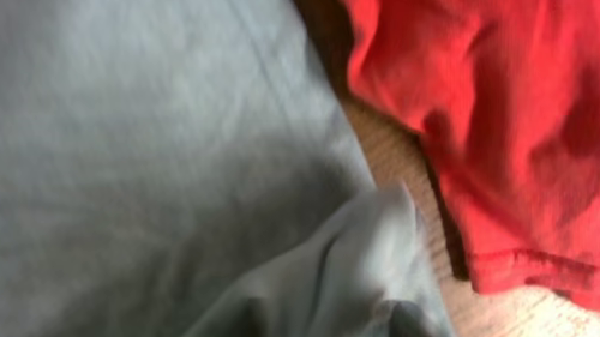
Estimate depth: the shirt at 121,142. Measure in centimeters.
14.5 cm
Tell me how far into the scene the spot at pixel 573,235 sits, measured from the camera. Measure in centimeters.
11.2 cm
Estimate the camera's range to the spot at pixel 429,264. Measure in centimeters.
14.5 cm
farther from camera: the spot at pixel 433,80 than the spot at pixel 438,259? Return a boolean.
false
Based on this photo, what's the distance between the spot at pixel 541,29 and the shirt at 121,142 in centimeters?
13.9 cm
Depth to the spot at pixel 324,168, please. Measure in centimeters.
14.5 cm
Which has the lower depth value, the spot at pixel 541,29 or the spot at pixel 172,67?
the spot at pixel 541,29
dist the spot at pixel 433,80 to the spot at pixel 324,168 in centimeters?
5.2 cm
